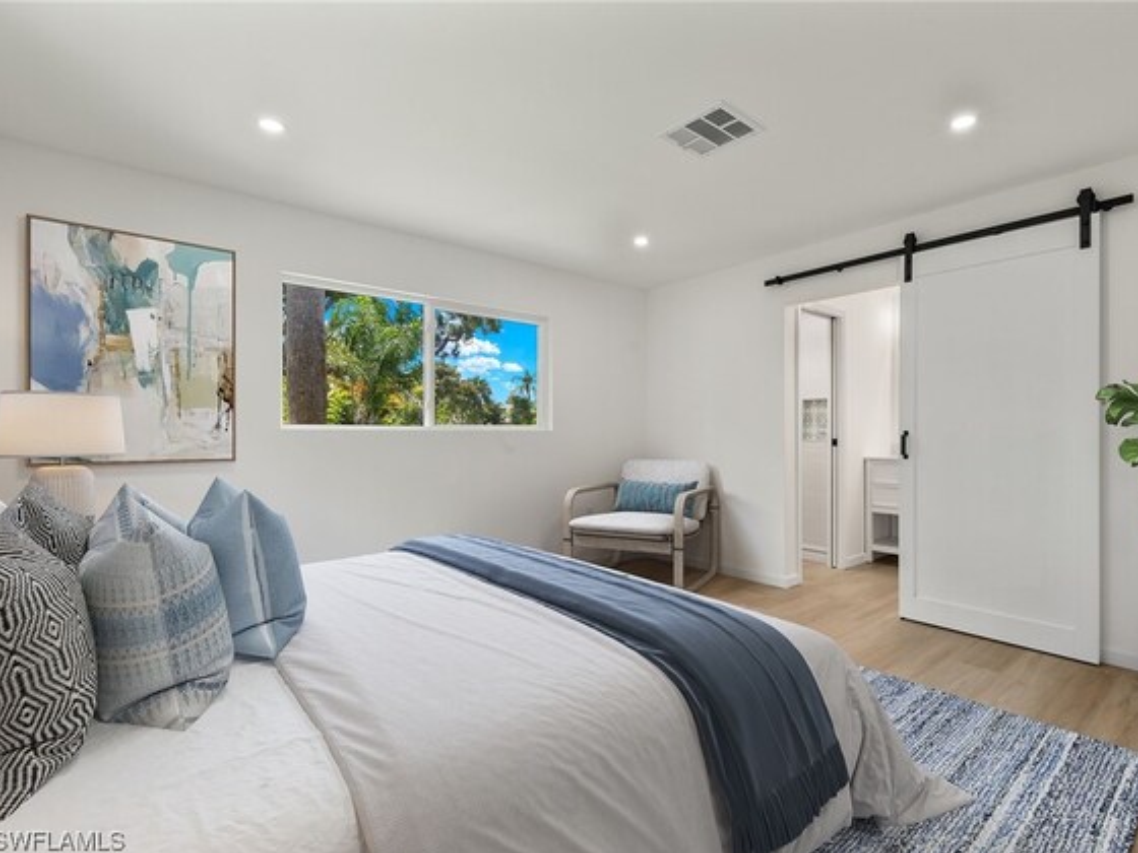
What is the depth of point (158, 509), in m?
1.495
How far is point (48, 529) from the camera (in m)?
1.166
